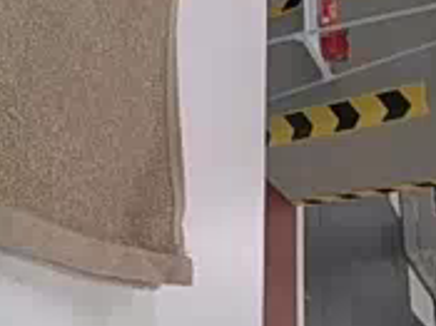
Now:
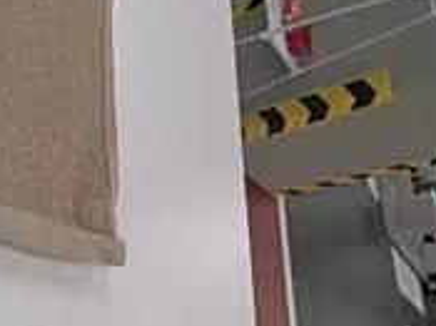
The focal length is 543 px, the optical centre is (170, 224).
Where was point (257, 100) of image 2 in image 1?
[285, 103]
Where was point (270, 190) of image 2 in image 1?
[289, 197]
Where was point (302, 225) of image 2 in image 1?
[319, 236]
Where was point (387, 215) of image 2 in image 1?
[407, 233]
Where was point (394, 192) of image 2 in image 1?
[417, 210]
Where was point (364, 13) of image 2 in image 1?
[406, 22]
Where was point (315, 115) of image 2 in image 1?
[344, 123]
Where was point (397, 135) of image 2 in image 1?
[427, 152]
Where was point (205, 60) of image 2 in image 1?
[233, 47]
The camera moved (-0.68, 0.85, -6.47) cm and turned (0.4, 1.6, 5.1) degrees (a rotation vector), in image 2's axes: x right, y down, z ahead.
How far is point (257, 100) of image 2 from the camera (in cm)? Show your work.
In image 1: (285, 103)
Lens distortion: small
With the camera's turn undone = (285, 103) rotated by (-0.4, -1.6, -5.1) degrees = (258, 99)
Shift in x = 258 − 257 = 1 px, too small to triangulate
Depth ≈ 236.7 cm
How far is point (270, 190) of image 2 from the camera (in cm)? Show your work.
In image 1: (289, 197)
Lens distortion: small
With the camera's turn undone = (289, 197) rotated by (-0.4, -1.6, -5.1) degrees = (270, 191)
Shift in y = 191 − 190 = 1 px, too small to triangulate
Depth ≈ 299.8 cm
